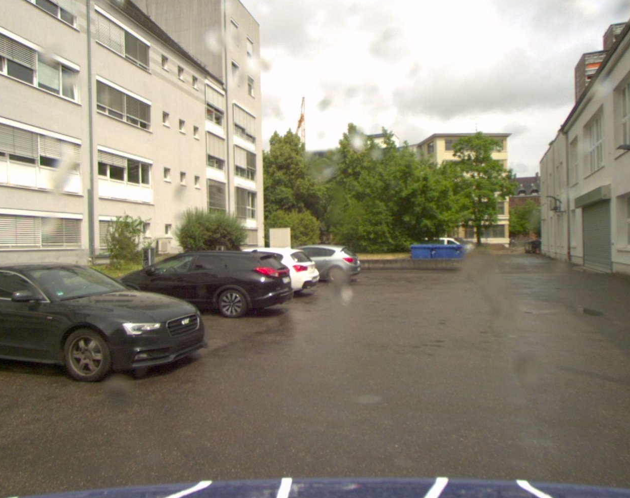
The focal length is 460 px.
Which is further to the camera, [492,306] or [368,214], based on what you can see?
[368,214]

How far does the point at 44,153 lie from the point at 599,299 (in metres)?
18.4

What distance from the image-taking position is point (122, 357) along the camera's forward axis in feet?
16.4

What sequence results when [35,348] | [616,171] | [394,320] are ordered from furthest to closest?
[616,171] > [394,320] > [35,348]

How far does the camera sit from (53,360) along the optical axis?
17.0ft

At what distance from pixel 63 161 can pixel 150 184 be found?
19.7 ft

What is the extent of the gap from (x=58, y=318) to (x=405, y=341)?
199 inches

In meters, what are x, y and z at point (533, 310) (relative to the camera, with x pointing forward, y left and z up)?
(10.74, -4.88, -1.39)

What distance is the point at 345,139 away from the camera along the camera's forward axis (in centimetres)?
4921

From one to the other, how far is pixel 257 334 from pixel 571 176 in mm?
27718

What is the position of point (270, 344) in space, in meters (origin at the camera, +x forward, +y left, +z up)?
(7.99, 0.81, -1.66)

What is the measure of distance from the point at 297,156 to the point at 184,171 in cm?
2224

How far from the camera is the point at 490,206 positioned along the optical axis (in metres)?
55.3

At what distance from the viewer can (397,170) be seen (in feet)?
104

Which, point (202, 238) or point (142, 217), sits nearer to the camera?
point (202, 238)

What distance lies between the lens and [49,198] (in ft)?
54.8

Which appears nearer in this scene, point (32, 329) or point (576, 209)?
point (32, 329)

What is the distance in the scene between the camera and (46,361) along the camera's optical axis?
16.9 ft

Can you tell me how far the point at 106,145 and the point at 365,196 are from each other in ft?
63.4

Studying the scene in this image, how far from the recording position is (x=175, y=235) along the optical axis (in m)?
25.3

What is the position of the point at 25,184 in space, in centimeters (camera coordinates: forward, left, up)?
(1587, 1045, 232)

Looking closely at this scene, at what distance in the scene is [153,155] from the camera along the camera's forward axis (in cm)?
2332

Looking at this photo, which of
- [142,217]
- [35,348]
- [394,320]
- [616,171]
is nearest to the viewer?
[35,348]
